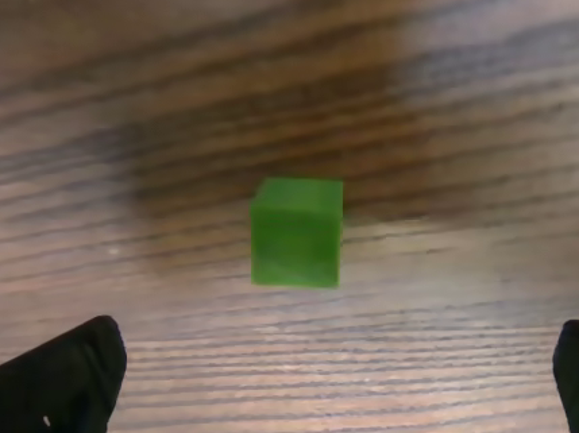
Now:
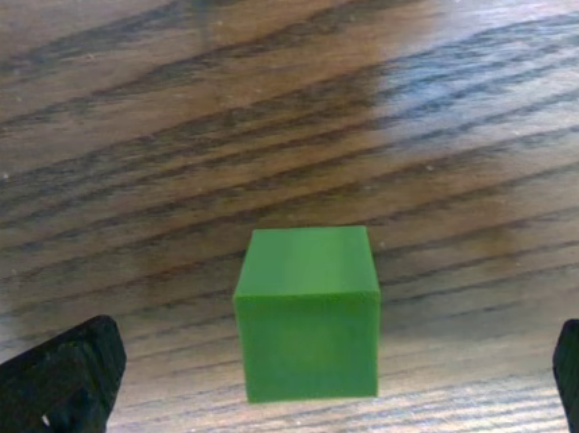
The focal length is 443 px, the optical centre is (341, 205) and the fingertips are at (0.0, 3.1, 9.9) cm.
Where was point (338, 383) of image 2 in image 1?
[311, 276]
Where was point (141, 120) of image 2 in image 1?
[195, 98]
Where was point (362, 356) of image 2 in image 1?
[327, 258]
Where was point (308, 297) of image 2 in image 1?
[297, 212]
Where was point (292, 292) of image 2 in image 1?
[287, 208]
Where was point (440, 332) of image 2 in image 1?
[394, 265]
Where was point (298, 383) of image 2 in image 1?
[285, 270]
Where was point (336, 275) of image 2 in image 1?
[316, 203]
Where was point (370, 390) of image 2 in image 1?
[332, 284]
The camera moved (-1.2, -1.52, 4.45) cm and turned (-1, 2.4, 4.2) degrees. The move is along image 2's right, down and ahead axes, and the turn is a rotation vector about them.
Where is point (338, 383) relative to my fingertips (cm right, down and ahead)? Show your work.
Match in image 1: (311, 276)
Lens distortion: small
With the camera's turn undone = (311, 276) rotated by (1, -2.4, -4.2) degrees = (297, 271)
Disparity in y = 271 - 383 = -112 px
Pixels from centre = 271 - 205 = 66 px
Depth = (focal length · move down - pixels from centre · move ahead) / disparity = (443 · (-1.52) - 66 · 4.45) / (-112) = (-673.36 - 293.7) / (-112) = -967.06 / (-112) = 8.6 cm
Right of the camera = (x - centre x) · depth / focal length = (338 - 341) · 8.6 / 443 = -0.1 cm
Down from the camera = (y - centre y) · depth / focal length = (383 - 205) · 8.6 / 443 = 3.5 cm
Offset = (right, down, depth) - fingertips = (-0.1, 3.5, 8.6) - (0.0, 3.1, 9.9) = (-0.1, 0.4, -1.3) cm
If I closed now, would that point be between the fingertips? yes
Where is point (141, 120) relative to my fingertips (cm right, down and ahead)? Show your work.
Match in image 1: (195, 98)
Lens distortion: small
With the camera's turn undone = (195, 98) rotated by (1, -2.4, -4.2) degrees = (166, 100)
Disparity in x = 166 - 141 = 25 px
Pixels from centre = 166 - 341 = -175 px
Depth = (focal length · move right - pixels from centre · move ahead) / disparity = (443 · (-1.2) - (-175) · 4.45) / 25 = (-531.6 - (-778.75)) / 25 = 247.15 / 25 = 9.9 cm
Right of the camera = (x - centre x) · depth / focal length = (141 - 341) · 9.9 / 443 = -4.5 cm
Down from the camera = (y - centre y) · depth / focal length = (120 - 205) · 9.9 / 443 = -1.9 cm
Offset = (right, down, depth) - fingertips = (-4.5, -1.9, 9.9) - (0.0, 3.1, 9.9) = (-4.5, -5.0, 0.0) cm
If I closed now, would that point be between the fingertips? no
